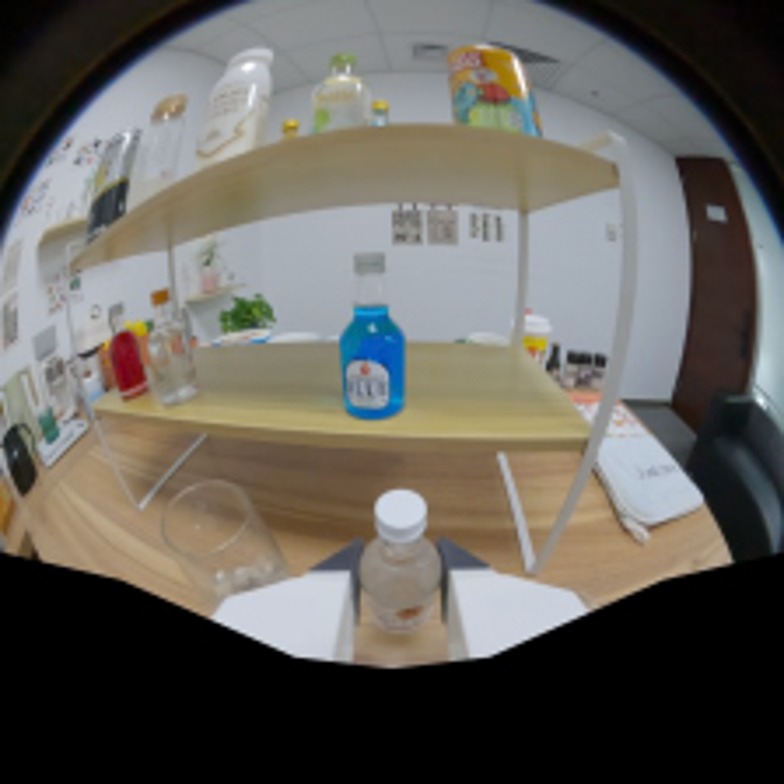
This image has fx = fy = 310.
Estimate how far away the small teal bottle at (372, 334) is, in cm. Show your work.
Physical span ≈ 9.7 cm
Endpoints: (372, 253), (372, 418)
Apparent span = 418 - 253 = 165 px
Depth = focal length × physical span / apparent span = 310 × 9.7 / 165 = 18.2 cm
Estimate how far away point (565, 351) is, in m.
1.928
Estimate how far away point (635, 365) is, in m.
1.883
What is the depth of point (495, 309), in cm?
187.2
